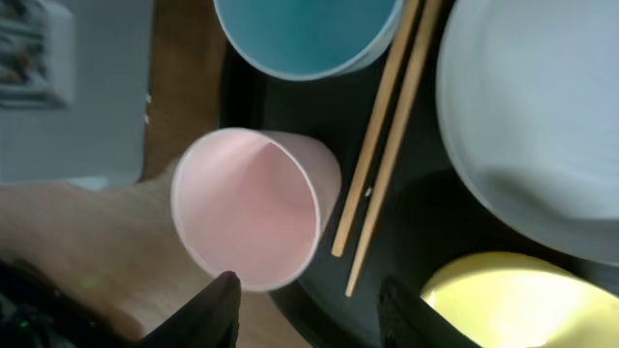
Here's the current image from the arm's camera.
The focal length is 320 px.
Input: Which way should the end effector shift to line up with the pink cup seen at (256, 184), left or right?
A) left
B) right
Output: A) left
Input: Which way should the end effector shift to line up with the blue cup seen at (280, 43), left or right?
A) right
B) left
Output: B) left
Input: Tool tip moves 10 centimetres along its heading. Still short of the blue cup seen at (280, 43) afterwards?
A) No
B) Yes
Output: A) No
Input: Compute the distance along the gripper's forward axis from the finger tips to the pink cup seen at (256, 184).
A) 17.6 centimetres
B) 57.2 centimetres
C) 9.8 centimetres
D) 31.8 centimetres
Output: C) 9.8 centimetres
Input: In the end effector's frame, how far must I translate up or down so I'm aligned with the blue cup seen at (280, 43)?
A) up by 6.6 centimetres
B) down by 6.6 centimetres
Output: A) up by 6.6 centimetres
